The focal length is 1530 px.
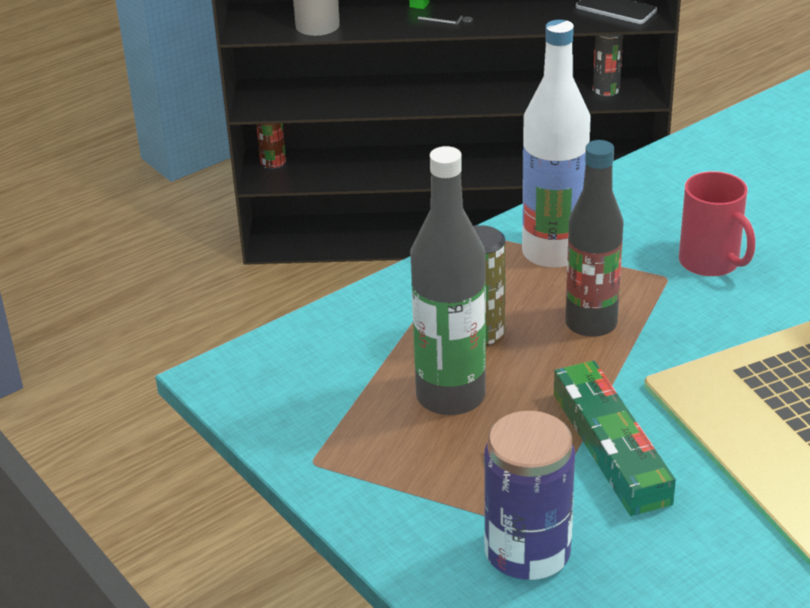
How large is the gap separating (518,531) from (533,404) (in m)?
0.27

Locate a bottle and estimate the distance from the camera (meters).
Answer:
(595,248), 1.665 meters

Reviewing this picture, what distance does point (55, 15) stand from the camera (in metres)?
4.17

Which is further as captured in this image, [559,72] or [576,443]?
[559,72]

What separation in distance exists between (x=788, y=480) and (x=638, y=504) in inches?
6.12

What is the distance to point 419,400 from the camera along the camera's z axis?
165.3 centimetres

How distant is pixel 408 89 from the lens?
307.3cm

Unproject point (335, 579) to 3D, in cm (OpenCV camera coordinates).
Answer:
(-11.2, 44.5, 248.1)

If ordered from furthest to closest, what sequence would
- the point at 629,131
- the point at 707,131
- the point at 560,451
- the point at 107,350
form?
1. the point at 629,131
2. the point at 107,350
3. the point at 707,131
4. the point at 560,451

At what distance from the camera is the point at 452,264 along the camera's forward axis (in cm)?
152.4

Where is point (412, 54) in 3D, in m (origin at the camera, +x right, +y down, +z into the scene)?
(0.015, -0.505, 3.099)

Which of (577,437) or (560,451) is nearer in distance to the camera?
(560,451)

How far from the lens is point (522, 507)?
1382mm

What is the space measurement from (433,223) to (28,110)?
2462mm

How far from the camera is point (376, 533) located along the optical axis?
1501mm

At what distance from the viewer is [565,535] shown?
4.673 ft

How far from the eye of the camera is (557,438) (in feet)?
4.54

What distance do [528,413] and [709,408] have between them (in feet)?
0.95
